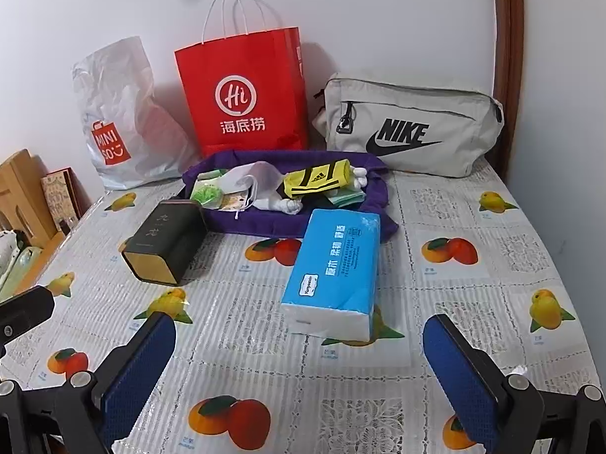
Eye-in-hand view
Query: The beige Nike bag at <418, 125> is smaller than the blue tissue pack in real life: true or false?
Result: False.
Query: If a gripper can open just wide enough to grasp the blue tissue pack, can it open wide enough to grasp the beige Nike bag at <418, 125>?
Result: No.
